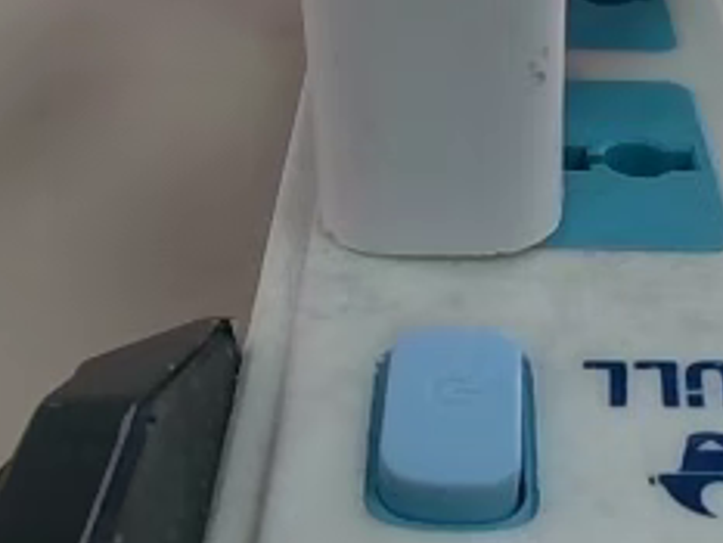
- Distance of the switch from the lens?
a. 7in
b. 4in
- b
